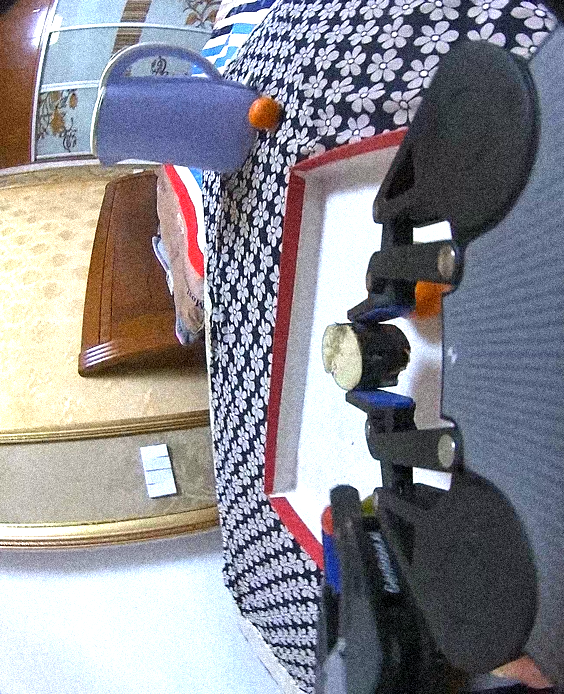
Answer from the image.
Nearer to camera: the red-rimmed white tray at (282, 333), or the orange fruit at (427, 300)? orange fruit
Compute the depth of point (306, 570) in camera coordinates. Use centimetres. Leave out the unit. 32.6
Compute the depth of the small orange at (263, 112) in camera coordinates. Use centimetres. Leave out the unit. 30.5
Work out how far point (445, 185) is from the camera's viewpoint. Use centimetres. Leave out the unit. 5.1
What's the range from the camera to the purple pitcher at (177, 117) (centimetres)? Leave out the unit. 33.8
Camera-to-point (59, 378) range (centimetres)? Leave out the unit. 106.7
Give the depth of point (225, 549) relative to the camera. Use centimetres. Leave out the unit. 63.5
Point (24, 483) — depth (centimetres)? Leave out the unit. 75.1
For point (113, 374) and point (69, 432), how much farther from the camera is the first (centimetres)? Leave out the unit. 25.6
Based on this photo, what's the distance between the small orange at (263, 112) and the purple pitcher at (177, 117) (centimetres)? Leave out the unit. 12.9
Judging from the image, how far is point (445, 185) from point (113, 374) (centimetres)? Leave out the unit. 130.1
